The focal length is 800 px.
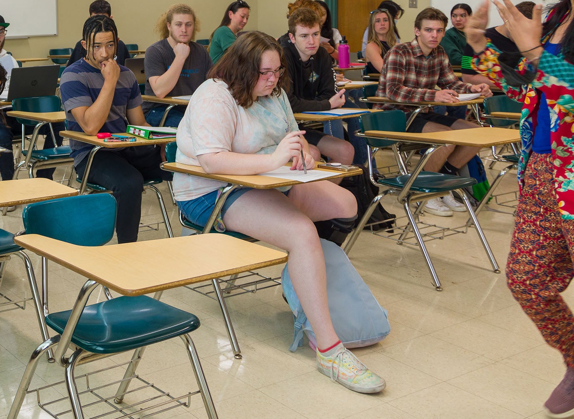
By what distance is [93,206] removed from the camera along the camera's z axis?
2517 mm

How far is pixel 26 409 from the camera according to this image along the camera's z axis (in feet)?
8.71

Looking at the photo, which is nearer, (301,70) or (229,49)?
(229,49)

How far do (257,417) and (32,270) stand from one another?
3.23ft

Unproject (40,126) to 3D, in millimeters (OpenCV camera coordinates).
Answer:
(-1575, -530, 5092)

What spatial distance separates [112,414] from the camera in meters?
2.64

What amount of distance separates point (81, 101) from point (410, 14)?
662 cm

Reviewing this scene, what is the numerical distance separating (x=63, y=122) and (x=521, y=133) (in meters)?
3.67

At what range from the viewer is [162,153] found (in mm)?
4420

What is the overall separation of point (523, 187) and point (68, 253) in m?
1.28

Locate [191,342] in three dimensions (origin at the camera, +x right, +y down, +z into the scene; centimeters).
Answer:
(-26, 37, 224)

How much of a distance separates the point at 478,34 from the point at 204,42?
30.4 ft

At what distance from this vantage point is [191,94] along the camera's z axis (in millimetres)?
5608

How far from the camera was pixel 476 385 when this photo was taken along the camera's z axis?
2866mm

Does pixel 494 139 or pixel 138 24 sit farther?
pixel 138 24

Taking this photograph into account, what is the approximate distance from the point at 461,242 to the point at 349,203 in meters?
1.55

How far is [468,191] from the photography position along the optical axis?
545 centimetres

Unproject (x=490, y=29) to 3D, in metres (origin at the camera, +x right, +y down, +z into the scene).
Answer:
(0.59, -0.52, 2.32)

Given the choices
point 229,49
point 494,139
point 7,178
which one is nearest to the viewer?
point 229,49

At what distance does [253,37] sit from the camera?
3.12m

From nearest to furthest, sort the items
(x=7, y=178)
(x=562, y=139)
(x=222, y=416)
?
(x=562, y=139) < (x=222, y=416) < (x=7, y=178)

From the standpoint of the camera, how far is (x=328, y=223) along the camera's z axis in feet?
12.8
